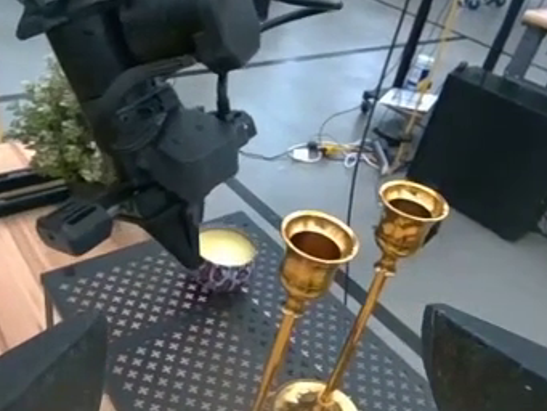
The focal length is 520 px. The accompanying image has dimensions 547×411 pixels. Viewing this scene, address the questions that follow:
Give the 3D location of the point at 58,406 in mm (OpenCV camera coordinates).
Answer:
(-32, 30, 72)

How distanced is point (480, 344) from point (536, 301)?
7.561ft

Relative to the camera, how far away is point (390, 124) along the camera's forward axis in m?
2.91

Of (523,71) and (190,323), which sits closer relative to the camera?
(190,323)

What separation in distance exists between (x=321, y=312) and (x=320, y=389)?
0.307 ft

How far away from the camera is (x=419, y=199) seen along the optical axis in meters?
0.27

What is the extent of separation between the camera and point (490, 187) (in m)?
2.40

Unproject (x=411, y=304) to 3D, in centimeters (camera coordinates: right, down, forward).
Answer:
(50.3, 36.8, 196.8)

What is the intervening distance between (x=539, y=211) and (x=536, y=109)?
42.3cm

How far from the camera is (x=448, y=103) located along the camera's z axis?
2406mm

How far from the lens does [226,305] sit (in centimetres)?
44.2

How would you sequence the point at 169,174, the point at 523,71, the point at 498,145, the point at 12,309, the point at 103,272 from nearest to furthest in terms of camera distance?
the point at 169,174 → the point at 103,272 → the point at 12,309 → the point at 498,145 → the point at 523,71

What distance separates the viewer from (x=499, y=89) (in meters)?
2.31

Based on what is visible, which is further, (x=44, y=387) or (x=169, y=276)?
(x=169, y=276)

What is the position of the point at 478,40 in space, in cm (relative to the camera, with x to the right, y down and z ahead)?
(170.4, -137.0, 464.7)

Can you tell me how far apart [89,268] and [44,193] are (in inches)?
12.34

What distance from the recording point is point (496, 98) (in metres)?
2.26

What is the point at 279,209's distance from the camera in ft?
7.52

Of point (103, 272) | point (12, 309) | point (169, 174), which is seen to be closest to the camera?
point (169, 174)

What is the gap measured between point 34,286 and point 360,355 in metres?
0.38

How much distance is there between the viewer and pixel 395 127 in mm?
2886

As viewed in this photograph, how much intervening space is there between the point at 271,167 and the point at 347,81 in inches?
53.73

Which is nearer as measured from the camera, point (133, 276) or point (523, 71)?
point (133, 276)
